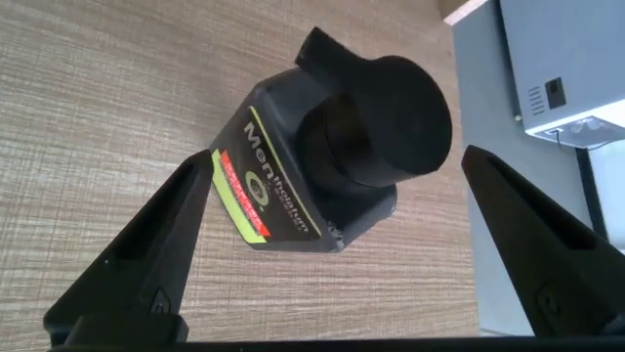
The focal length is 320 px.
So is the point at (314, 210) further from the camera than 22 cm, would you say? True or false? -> false
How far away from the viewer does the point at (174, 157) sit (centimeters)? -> 17.9 cm
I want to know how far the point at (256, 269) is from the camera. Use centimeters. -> 18.7 cm
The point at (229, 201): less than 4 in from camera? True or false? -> false
